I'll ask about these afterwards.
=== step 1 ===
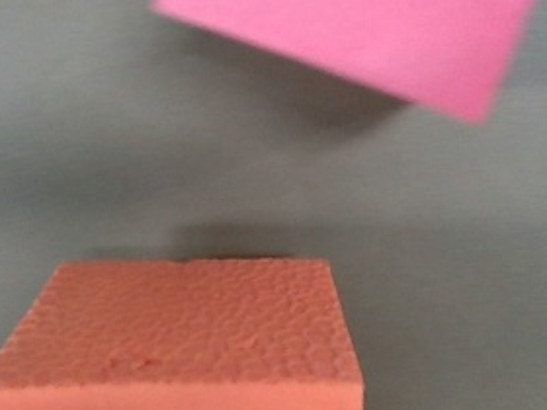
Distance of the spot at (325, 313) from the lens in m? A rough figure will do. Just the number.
0.14
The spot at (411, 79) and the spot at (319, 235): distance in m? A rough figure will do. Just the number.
0.07
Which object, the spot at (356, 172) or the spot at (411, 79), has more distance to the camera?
spot at (356, 172)
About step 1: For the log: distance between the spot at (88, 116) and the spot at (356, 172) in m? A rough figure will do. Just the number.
0.07
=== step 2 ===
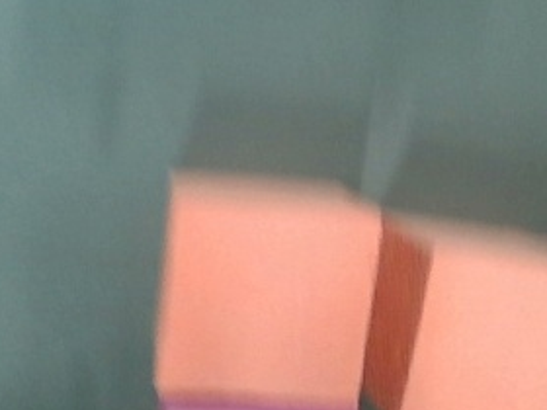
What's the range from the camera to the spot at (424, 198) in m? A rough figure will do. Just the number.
0.29
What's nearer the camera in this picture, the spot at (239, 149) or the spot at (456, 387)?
spot at (456, 387)
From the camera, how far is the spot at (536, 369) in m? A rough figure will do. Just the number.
0.24
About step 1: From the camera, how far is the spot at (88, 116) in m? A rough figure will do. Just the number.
0.19
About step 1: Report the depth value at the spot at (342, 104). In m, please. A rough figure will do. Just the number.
0.19
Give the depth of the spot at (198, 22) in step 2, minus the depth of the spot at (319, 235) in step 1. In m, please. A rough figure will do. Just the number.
0.07
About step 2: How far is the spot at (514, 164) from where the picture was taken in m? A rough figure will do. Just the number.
0.29
